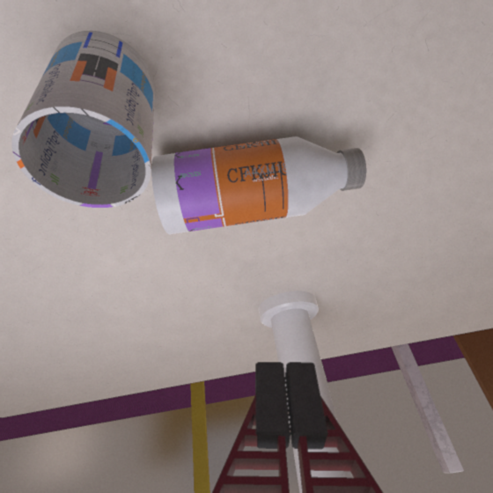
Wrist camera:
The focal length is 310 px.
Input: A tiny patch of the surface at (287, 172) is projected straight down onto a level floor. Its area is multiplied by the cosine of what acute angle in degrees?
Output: 50
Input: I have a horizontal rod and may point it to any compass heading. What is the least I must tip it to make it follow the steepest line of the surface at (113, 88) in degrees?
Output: 90
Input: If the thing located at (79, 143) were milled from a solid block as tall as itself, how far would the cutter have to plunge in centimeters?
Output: 7
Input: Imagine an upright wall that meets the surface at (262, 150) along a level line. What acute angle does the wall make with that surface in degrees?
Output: 1
